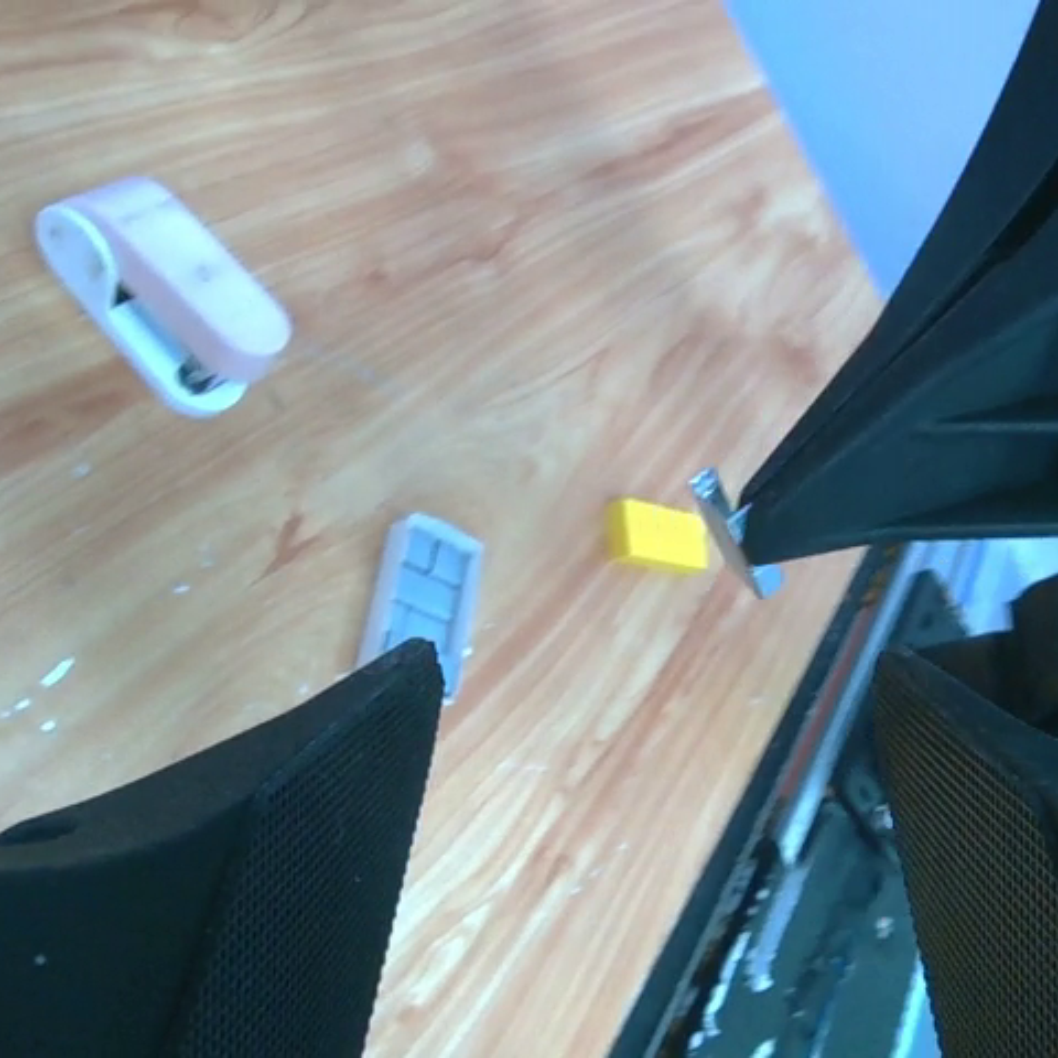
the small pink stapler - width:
4.1 centimetres
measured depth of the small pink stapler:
24.7 centimetres
